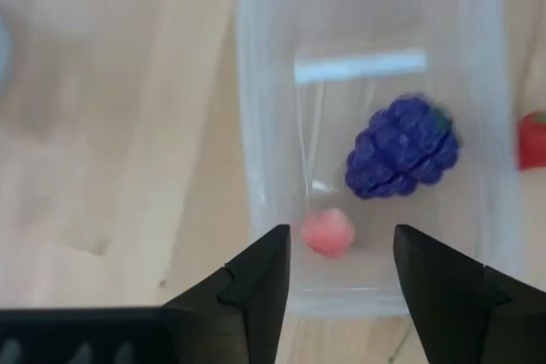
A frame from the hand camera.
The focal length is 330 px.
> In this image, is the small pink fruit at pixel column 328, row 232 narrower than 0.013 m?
nope
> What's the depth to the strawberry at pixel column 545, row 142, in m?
0.169 m
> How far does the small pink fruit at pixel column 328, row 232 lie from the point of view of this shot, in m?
0.180 m
